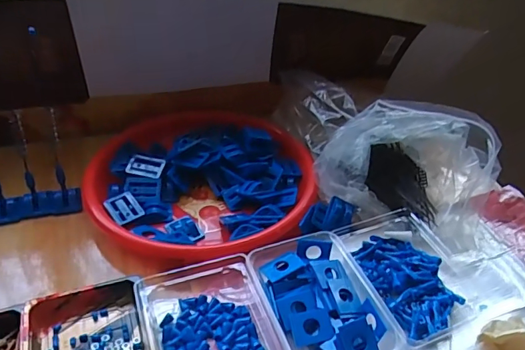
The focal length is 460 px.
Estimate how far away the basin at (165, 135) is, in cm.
61.8
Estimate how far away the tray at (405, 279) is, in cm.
53.5
